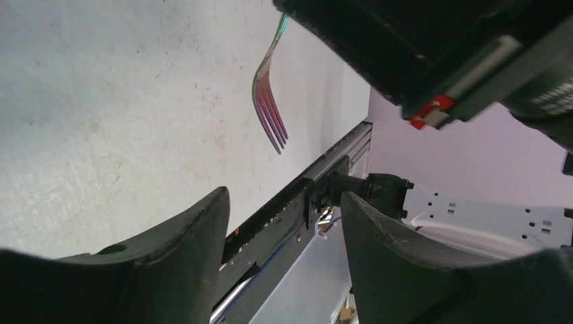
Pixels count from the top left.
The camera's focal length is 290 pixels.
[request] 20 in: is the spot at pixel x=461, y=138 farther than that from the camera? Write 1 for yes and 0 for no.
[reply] 1
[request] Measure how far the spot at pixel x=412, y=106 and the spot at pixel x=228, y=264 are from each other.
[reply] approx. 10.3 in
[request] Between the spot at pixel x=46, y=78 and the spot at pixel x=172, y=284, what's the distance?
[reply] approx. 5.4 in
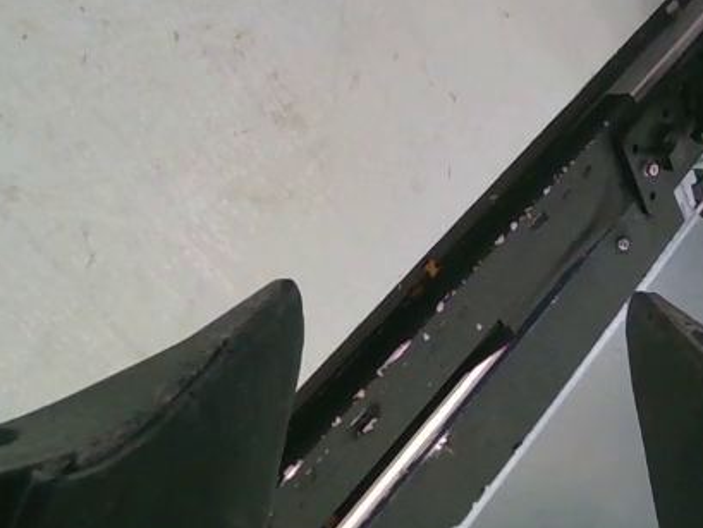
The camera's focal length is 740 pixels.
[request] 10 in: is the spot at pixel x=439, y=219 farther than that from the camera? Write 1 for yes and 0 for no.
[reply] 1
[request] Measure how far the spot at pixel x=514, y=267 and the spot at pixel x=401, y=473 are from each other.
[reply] approx. 5.2 in
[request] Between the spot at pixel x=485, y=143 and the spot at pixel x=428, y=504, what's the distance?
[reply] approx. 8.0 in
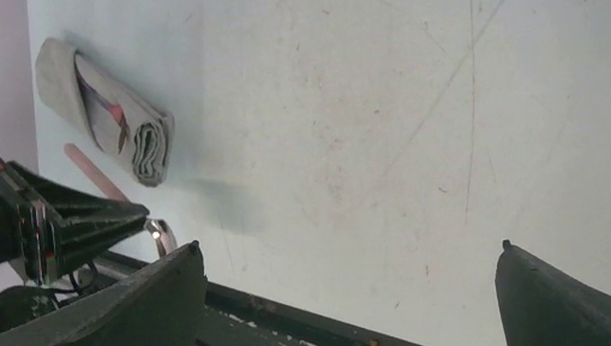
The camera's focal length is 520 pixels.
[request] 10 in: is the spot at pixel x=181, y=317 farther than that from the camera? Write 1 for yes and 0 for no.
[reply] 0
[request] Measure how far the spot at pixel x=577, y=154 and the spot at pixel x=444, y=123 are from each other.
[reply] approx. 3.5 in
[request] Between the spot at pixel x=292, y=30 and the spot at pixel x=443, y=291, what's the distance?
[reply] approx. 9.3 in
